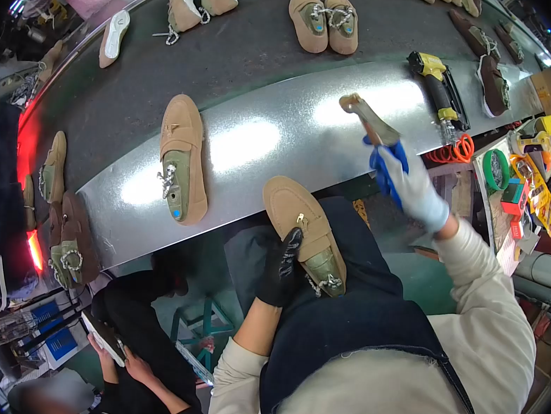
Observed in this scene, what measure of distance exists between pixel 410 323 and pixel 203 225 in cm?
37.9

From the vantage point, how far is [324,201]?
0.423 m

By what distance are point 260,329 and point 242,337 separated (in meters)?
0.038

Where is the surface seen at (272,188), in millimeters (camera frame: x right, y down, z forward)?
(-5, -30, 351)

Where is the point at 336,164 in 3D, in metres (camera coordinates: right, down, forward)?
(0.111, -0.076, 0.376)

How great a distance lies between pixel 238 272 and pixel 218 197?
162 mm

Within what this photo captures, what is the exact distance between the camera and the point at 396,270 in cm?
103.1

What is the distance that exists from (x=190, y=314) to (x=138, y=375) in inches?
28.78

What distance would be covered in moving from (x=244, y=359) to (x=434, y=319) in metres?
0.315

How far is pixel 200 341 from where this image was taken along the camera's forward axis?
2.602 ft

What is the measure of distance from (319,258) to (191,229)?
244mm

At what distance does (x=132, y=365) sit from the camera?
406 mm

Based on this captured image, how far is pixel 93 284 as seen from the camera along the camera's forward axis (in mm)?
1044

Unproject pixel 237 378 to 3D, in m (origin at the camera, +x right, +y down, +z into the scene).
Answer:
(-0.067, 0.306, 0.292)

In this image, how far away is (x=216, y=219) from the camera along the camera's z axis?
0.389 m

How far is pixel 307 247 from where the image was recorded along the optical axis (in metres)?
0.337

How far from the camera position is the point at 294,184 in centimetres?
35.7

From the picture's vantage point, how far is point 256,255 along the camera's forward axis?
42.2 centimetres
